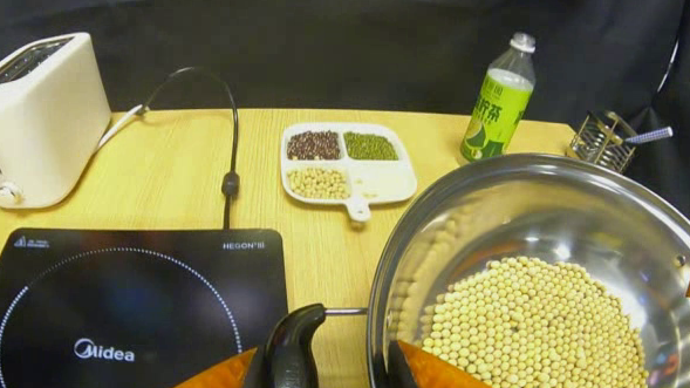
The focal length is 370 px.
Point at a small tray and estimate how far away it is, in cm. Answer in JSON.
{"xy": [381, 177], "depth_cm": 41.8}
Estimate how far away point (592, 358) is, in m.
0.175
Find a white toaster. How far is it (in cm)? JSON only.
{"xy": [27, 116], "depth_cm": 26.2}
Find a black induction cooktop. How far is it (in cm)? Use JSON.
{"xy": [115, 310], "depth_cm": 21.3}
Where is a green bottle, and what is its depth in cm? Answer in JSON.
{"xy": [511, 72], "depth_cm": 36.2}
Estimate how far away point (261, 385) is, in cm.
11.2
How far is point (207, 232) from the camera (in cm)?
27.9
